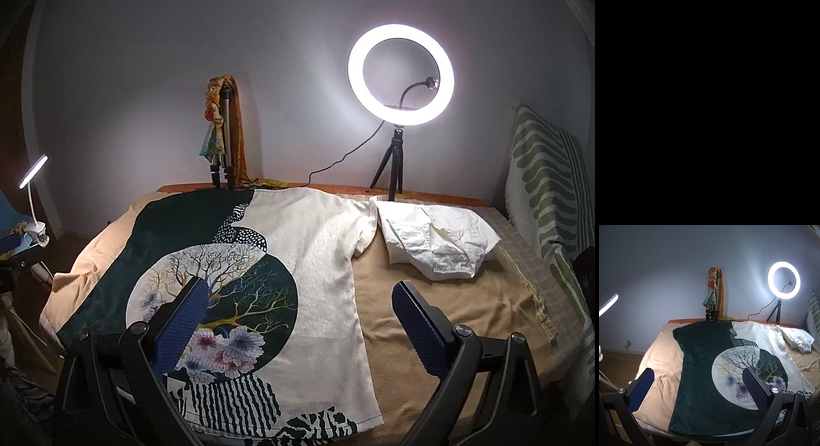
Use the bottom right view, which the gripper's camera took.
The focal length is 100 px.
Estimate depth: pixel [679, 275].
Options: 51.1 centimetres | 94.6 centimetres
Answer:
51.1 centimetres
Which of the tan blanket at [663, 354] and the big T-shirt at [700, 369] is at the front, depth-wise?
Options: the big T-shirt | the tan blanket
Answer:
the big T-shirt
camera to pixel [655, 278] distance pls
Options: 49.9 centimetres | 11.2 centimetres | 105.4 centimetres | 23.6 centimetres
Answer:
49.9 centimetres
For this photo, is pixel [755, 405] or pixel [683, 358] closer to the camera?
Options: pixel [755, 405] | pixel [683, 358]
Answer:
pixel [755, 405]
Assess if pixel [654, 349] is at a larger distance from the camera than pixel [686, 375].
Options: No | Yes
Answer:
Yes
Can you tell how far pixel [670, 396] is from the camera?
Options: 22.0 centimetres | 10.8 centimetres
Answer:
22.0 centimetres
